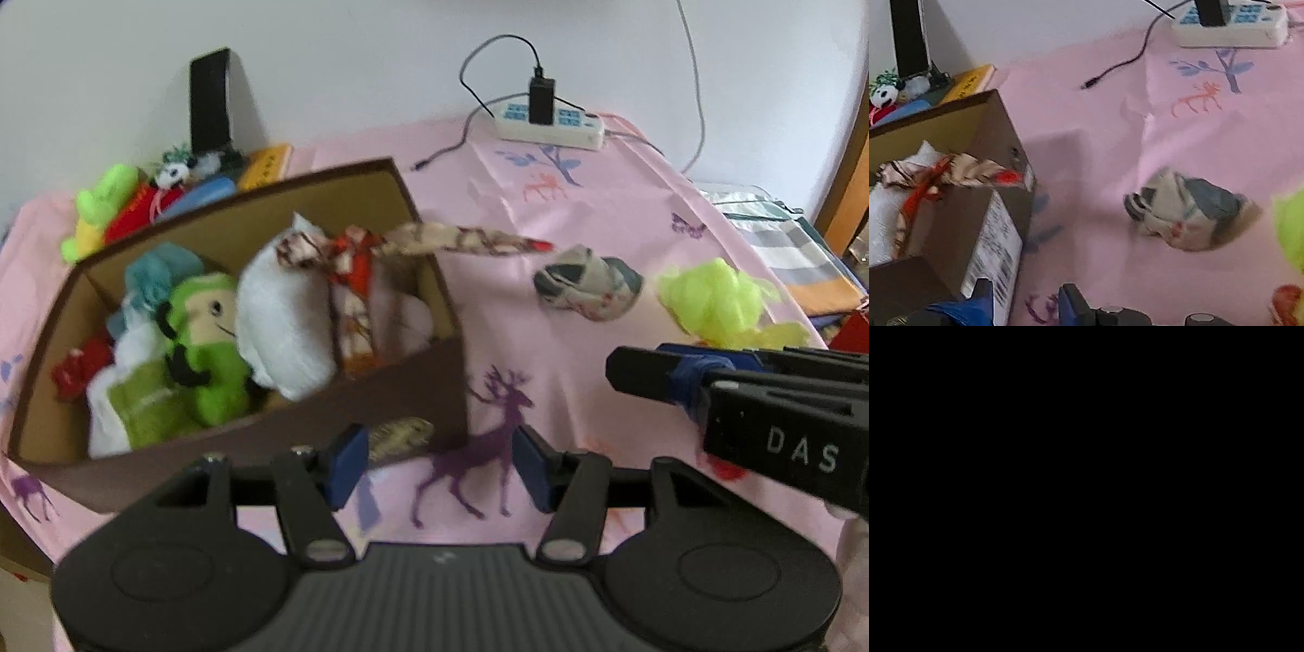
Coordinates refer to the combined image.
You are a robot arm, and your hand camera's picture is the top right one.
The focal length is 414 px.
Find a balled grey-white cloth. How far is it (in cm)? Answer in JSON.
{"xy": [1188, 211], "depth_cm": 25.5}
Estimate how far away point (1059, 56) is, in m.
0.670
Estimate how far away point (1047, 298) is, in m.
0.308
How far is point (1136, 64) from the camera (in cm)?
55.3
